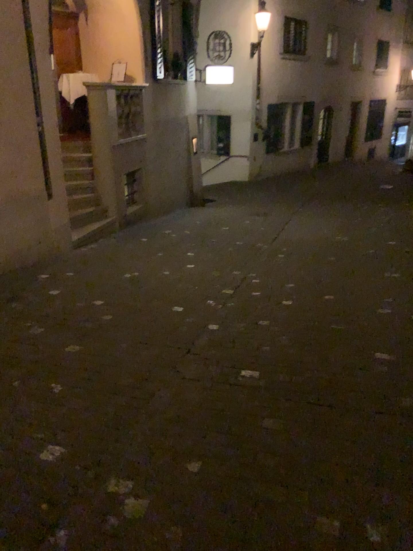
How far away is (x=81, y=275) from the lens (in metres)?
4.96

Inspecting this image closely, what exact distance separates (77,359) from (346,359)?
1862mm

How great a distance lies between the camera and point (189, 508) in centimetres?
182

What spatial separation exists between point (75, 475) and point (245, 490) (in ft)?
2.44

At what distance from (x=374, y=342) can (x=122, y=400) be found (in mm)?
1992

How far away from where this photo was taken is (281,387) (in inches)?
112

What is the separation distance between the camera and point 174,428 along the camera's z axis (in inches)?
94.1

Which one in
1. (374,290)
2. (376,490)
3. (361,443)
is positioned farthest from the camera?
(374,290)

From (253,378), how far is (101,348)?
44.2 inches

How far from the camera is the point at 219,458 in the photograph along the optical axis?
7.03 ft

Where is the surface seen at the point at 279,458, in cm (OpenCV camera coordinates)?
(35, 88, 214)

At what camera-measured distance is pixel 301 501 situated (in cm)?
186

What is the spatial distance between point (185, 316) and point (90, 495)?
221 cm

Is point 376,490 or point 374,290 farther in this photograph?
point 374,290

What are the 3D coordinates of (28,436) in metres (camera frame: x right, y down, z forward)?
(-0.88, 0.83, 2.26)

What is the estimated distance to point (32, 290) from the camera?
441 centimetres

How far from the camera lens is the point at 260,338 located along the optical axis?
11.8ft

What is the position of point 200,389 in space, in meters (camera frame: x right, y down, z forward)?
(-0.03, 0.73, 2.81)

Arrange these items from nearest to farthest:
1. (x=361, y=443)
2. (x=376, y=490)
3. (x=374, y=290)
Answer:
(x=376, y=490)
(x=361, y=443)
(x=374, y=290)

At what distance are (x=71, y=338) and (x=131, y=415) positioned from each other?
1146 millimetres

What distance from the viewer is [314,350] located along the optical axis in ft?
11.1
